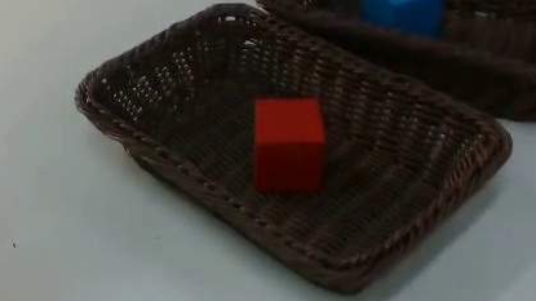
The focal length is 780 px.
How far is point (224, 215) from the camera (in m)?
0.528
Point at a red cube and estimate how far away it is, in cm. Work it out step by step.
Position in the image: (289, 144)
Opposite edges: (289, 98), (289, 191)
Size in the image = 191 - 98 = 93 px
Real size: about 6.9 cm
Distance from the camera = focal length * real size / size in the image = 780 * 6.9 / 93 = 57.9 cm
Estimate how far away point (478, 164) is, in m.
0.528
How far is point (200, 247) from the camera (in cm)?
57.6
